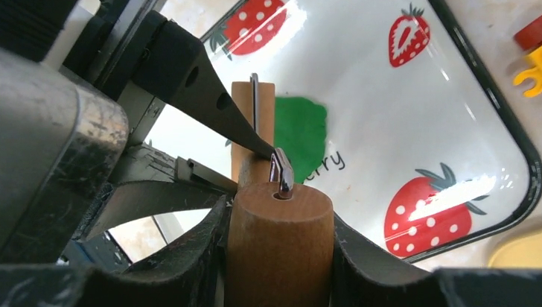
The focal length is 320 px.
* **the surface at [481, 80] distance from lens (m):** 0.227
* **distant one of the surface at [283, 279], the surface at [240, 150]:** surface at [240, 150]
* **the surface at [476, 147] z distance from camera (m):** 0.235
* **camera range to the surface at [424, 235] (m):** 0.262
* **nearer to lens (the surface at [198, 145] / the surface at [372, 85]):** surface at [372, 85]
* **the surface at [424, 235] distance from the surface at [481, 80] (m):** 0.130
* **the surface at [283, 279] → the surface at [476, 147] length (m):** 0.221
